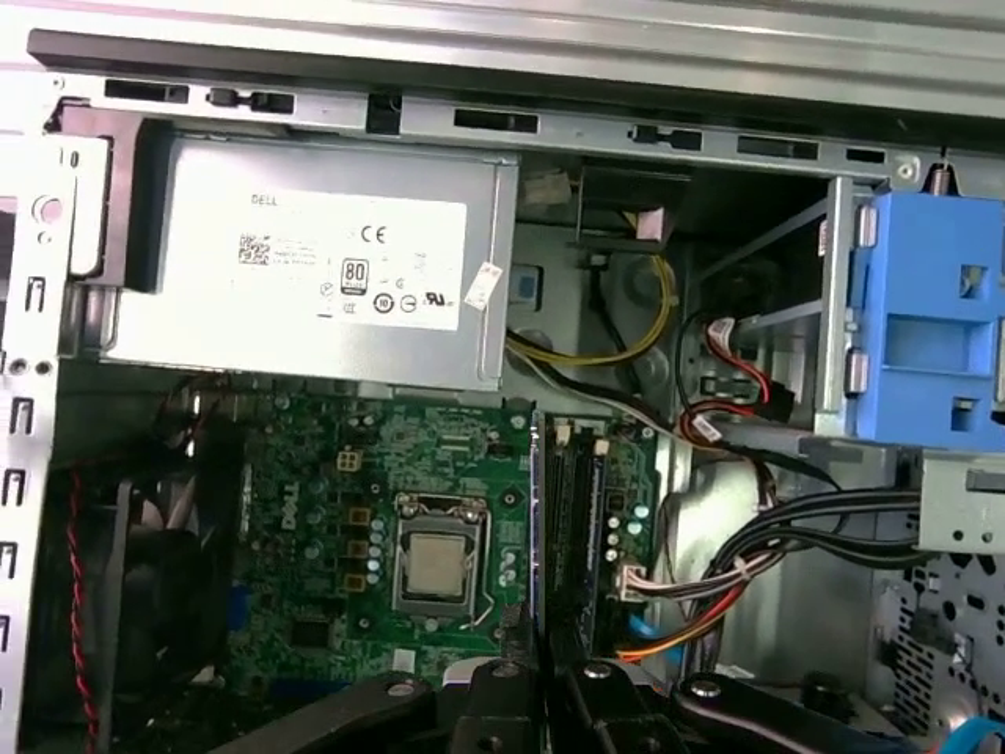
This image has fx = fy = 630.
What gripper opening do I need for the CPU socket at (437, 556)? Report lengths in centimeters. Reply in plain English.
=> The real width of the CPU socket at (437, 556) is roughly 4.6 centimeters.
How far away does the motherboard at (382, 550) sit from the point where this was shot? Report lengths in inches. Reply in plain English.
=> The motherboard at (382, 550) appears at a camera distance of 13.6 inches.
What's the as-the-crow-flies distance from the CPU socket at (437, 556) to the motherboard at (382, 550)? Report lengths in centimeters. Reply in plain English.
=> The CPU socket at (437, 556) and the motherboard at (382, 550) sit about 3.1 centimeters from each other.
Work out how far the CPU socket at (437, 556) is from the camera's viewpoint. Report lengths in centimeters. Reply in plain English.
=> The distance between the lens and the CPU socket at (437, 556) is 34.0 centimeters.
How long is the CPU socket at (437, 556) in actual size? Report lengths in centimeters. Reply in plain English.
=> The longest measurement of the CPU socket at (437, 556) is around 6.5 centimeters.
